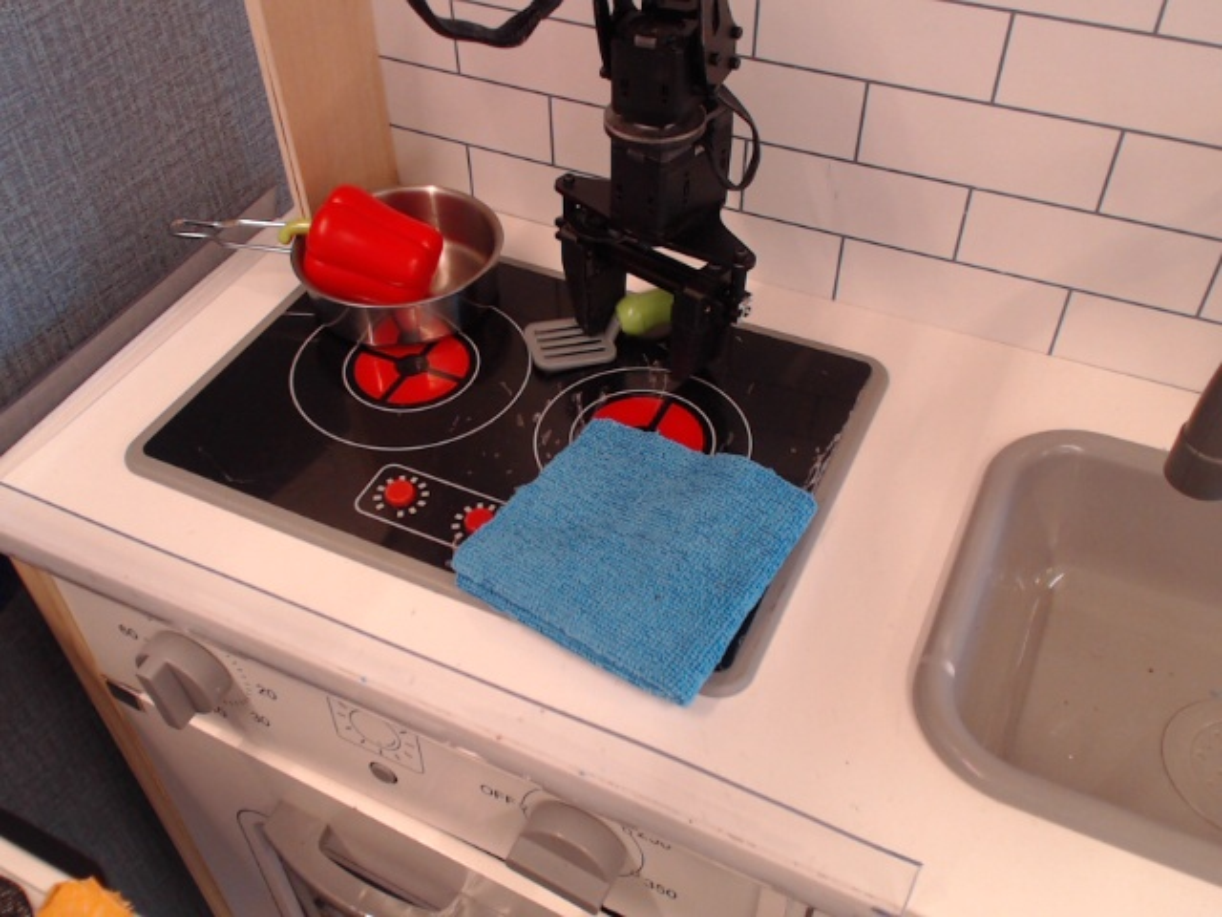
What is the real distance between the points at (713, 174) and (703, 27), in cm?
7.6
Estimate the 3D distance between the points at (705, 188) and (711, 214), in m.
0.012
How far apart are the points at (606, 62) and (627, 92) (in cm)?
1.6
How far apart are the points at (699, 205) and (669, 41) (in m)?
0.077
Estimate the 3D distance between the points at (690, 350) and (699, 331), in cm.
1.3
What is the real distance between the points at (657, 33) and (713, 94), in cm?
3.1
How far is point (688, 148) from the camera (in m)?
0.452
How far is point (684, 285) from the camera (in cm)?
47.5
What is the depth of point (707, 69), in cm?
42.3
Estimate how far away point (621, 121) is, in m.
0.444
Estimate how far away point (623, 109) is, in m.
0.440
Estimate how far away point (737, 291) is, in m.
0.467
